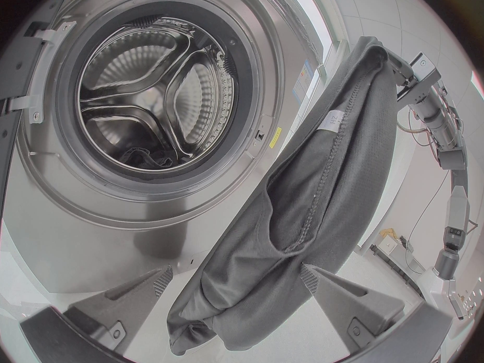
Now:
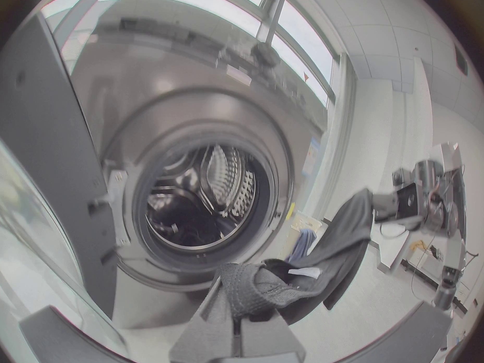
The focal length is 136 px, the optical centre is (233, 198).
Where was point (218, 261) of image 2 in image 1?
[169, 185]
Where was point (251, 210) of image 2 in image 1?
[226, 126]
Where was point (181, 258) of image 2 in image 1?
[113, 172]
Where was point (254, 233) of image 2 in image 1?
[226, 153]
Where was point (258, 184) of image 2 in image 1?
[237, 91]
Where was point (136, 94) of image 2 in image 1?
out of view
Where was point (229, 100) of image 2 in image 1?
out of view
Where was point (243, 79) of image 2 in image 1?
out of view
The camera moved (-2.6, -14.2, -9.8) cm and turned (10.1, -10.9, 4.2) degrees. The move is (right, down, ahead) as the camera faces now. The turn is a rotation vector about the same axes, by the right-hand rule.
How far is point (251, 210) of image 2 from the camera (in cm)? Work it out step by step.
In image 1: (226, 126)
Lens distortion: small
With the camera's turn undone = (226, 126) rotated by (-10.1, 10.9, -4.2) degrees = (248, 154)
Parallax in y = 154 − 210 = -56 px
Pixels from centre = 154 − 198 = -44 px
Depth = (focal length × move down − pixels from centre × move ahead) ÷ parallax = (136 × (-14.2) − (-44) × (-9.8)) ÷ (-56) = (-1931.2 − 431.2) ÷ (-56) = -2362.4 ÷ (-56) = 42.2 cm
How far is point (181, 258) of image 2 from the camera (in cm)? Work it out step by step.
In image 1: (113, 172)
Lens distortion: too large to triangulate
Depth by eye ≈ 30.2 cm
